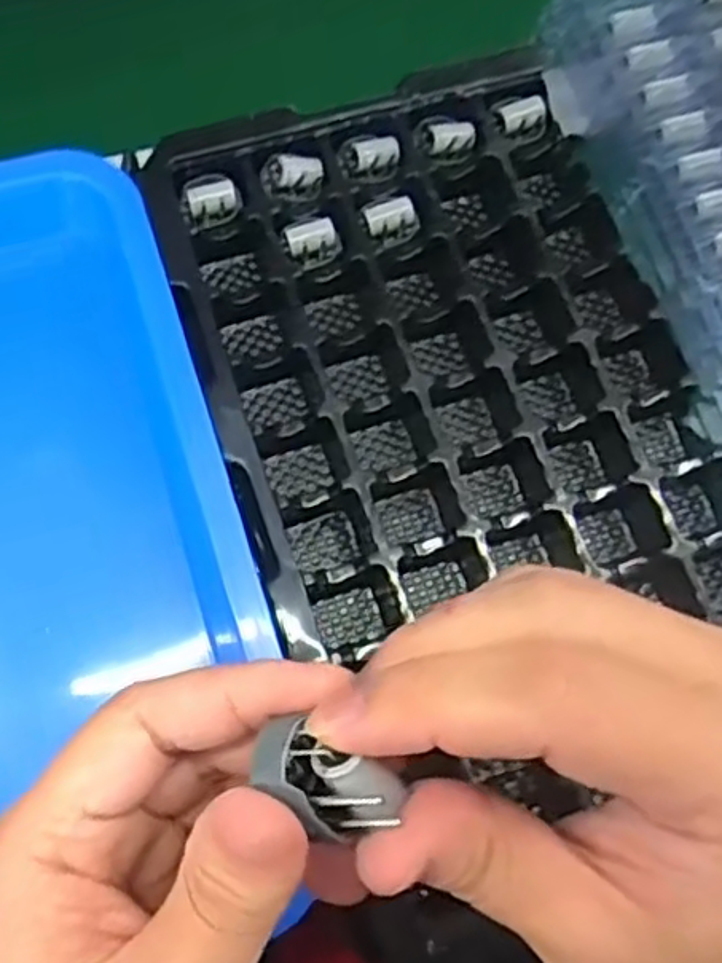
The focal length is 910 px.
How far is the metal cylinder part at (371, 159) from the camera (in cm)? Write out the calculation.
Opposite edges: (342, 156), (401, 156)
Real size ≈ 2.7 cm
Apparent size = 401 − 342 = 59 px
Distance from the camera = focal length × real size / apparent size = 910 × 2.7 / 59 = 41.6 cm
